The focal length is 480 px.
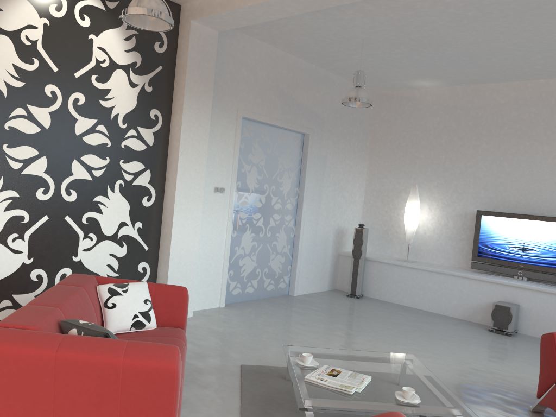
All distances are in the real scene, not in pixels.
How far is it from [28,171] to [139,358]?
8.86 ft

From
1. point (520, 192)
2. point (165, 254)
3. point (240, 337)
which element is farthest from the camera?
point (520, 192)

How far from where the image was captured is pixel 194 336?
488cm

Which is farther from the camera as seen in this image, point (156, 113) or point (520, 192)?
point (520, 192)

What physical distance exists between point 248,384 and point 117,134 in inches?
110

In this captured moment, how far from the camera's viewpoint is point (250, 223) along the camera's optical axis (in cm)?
662

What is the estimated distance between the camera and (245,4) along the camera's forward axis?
468cm

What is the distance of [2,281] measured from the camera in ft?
13.8

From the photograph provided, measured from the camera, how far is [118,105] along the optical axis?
16.0 ft

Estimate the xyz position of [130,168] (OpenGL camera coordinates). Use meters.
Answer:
(-1.55, 0.42, -5.05)

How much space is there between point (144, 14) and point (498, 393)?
13.6 ft

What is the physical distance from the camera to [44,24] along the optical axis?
168 inches

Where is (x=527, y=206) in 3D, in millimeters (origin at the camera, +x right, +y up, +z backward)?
(3575, 27, -6899)

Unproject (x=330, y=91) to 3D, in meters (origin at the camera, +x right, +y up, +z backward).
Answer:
(0.84, 1.85, -7.61)

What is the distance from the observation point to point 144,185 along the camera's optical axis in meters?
5.19

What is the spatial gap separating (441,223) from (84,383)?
649 cm

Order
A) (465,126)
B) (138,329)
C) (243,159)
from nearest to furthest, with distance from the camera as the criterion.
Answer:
1. (138,329)
2. (243,159)
3. (465,126)

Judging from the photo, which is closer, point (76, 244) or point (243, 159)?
point (76, 244)

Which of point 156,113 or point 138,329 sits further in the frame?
point 156,113

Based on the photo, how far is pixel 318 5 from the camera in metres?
4.49

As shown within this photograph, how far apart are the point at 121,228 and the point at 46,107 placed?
54.7 inches

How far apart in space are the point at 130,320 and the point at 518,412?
3.06m

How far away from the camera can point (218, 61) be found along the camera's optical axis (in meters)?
5.81
